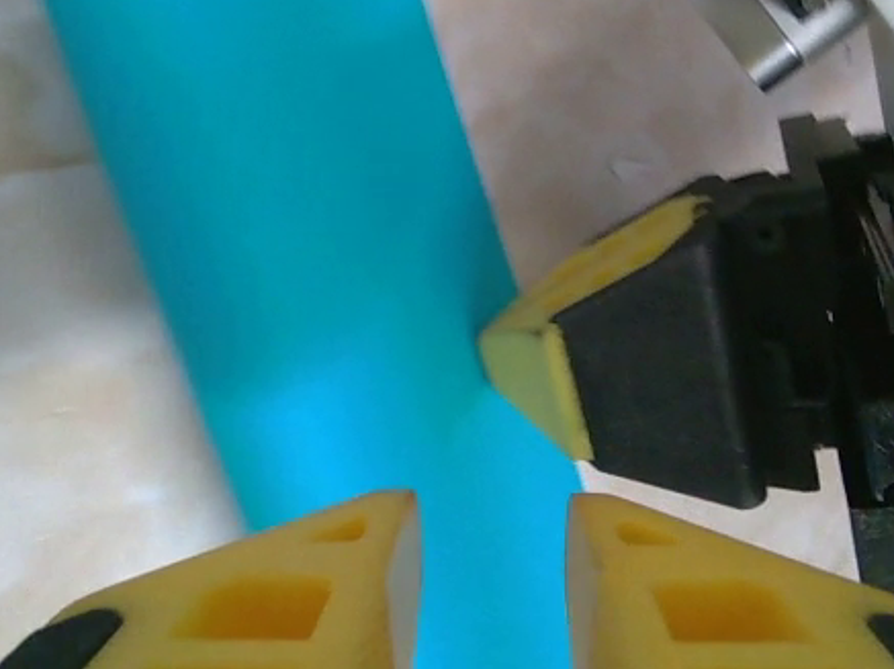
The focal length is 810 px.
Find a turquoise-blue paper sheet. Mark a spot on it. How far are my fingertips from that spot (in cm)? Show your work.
Where the fingertips would meet: at (492, 531), depth ≈ 9.4 cm
Turquoise-blue paper sheet: at (256, 68), depth ≈ 16.6 cm
Forward = object depth − fingertip depth = 16.6 − 9.4 = 7.2 cm
Right of the fingertips ≈ -4.8 cm
Down from the fingertips ≈ -6.9 cm
Total distance = √(forward² + right² + down²) = √(7.2² + (-4.8)² + (-6.9)²) = 11.1 cm
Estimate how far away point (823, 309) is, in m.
0.154
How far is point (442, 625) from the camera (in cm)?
18.9
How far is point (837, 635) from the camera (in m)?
0.062
